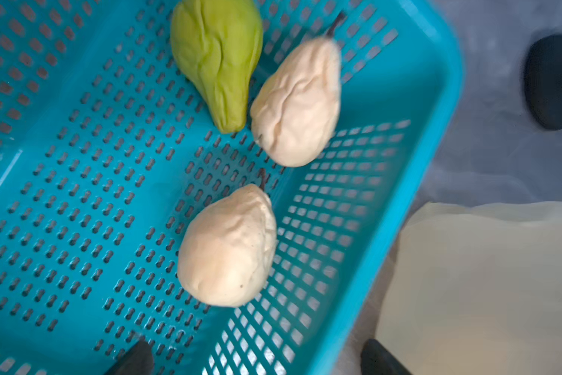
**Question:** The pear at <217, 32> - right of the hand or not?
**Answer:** No

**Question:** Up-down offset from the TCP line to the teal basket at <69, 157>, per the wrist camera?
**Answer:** Up: 0.035m

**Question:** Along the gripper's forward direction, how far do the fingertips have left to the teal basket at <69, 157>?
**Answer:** 0.126m

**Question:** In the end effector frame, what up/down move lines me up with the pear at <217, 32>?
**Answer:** Up: 0.110m

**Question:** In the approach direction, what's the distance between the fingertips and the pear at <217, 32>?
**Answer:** 0.126m

